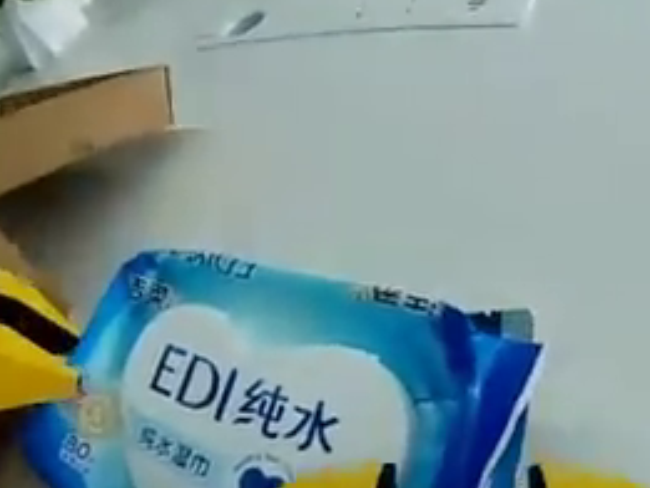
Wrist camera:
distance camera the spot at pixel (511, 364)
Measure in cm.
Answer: 12.7
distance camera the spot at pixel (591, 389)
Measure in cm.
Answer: 15.2
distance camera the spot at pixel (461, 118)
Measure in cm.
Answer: 26.1
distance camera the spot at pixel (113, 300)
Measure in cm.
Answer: 20.6
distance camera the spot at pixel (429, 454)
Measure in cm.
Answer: 12.6
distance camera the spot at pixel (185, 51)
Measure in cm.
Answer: 46.4
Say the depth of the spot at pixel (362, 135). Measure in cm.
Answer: 28.0
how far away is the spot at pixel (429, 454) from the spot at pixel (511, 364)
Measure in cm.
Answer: 3.2
